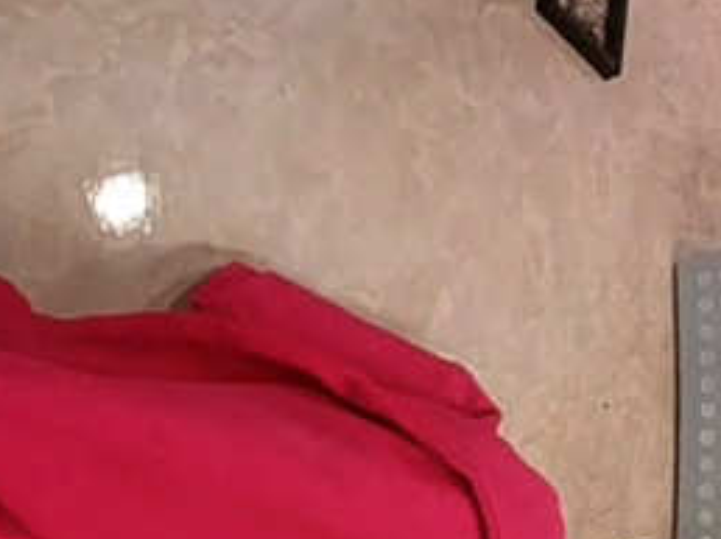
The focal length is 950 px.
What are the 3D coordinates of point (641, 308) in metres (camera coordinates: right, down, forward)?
(0.157, 0.025, 0.536)

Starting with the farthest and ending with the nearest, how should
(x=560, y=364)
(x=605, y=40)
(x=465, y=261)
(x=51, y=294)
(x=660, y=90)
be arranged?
(x=660, y=90) → (x=605, y=40) → (x=560, y=364) → (x=465, y=261) → (x=51, y=294)

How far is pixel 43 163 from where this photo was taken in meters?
0.30

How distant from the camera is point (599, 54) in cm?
52.7

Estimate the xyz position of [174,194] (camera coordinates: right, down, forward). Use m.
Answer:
(-0.064, -0.026, 0.333)

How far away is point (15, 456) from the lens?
19.9 cm

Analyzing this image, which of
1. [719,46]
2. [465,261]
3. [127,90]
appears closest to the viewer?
[127,90]

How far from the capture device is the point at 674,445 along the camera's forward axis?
1.801 feet

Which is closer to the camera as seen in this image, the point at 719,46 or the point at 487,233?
the point at 487,233

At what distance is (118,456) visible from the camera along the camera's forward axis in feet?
0.70

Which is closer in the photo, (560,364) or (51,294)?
(51,294)

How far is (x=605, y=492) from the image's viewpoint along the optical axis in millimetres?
494

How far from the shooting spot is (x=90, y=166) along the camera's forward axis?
31.0 centimetres

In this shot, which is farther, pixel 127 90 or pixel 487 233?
pixel 487 233

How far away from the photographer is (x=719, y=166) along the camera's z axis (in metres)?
0.63

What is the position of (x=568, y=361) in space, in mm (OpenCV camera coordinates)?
(104, 47, 481)

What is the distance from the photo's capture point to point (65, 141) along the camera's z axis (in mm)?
304

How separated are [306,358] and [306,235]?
0.08m

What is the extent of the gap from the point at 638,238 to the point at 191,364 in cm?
32.9

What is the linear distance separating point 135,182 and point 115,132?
0.72 inches

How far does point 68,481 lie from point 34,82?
146 mm

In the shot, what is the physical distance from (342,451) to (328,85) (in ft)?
0.58

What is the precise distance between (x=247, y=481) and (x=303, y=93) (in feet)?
0.61
